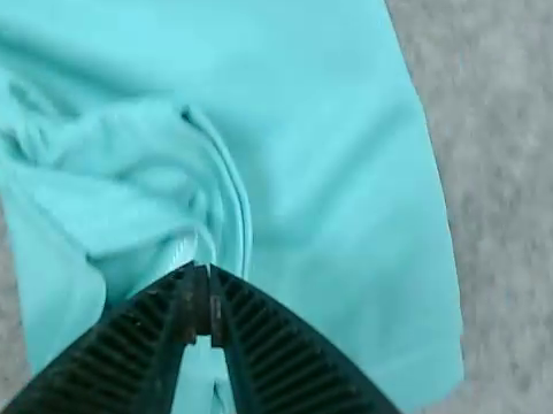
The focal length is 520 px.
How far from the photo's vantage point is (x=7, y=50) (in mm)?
156

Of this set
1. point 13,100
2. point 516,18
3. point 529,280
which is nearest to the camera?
point 13,100

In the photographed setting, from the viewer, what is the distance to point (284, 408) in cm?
8.8

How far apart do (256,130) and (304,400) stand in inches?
3.91

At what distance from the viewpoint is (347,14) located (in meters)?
0.17

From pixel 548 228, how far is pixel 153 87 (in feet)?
0.54

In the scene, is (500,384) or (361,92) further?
(500,384)

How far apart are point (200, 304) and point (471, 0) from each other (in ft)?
0.44

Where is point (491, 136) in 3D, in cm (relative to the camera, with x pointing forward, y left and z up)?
(19.6, -7.8, 2.6)

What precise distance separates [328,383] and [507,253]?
0.502ft

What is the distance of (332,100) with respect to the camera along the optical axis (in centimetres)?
17.0

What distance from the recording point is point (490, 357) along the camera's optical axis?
241 mm

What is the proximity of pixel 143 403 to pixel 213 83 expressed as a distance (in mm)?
105

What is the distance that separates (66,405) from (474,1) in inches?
6.64

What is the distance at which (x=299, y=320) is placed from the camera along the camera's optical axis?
4.30 inches

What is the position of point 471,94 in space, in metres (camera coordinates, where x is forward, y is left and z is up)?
(0.189, -0.068, 0.039)

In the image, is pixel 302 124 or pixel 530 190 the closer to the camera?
pixel 302 124

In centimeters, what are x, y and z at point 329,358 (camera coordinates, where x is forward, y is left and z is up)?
(9.8, -1.0, -2.8)

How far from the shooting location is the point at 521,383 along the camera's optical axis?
25.1cm

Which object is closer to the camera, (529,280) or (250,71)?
(250,71)

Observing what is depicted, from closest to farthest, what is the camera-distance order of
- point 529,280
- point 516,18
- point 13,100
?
point 13,100
point 516,18
point 529,280

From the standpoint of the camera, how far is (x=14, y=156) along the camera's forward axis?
6.23 inches

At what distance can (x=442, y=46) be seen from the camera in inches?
7.12
